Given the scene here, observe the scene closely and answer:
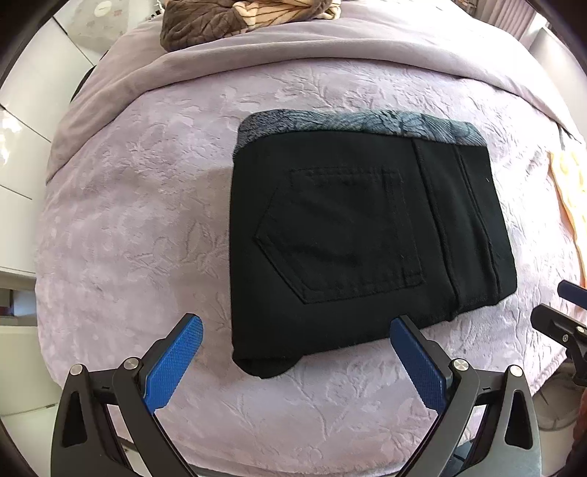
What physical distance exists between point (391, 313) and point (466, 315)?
4.91 inches

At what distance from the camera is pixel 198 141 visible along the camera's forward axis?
24.2 centimetres

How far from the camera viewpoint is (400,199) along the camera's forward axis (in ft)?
0.545

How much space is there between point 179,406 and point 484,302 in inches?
13.04

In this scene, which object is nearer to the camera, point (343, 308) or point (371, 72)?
point (343, 308)

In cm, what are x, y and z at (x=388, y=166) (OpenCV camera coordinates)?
(7.9, -6.9, 16.9)

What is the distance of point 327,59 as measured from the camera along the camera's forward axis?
26.1 centimetres

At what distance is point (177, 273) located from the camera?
0.219 metres

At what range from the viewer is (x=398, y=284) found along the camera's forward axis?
156mm

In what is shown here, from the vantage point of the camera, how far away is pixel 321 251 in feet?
0.509

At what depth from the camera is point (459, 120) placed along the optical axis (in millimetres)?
232

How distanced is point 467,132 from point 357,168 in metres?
0.150

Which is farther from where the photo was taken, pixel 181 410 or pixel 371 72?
pixel 371 72

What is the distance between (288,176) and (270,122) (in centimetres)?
5.6

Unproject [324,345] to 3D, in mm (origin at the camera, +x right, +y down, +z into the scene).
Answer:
(21, 67, 146)

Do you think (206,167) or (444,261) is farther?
(206,167)

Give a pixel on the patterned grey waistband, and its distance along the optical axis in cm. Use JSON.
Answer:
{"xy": [352, 122], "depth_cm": 16.7}

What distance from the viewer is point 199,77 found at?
27.0cm

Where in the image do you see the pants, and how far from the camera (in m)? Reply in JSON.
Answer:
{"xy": [360, 235], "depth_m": 0.160}
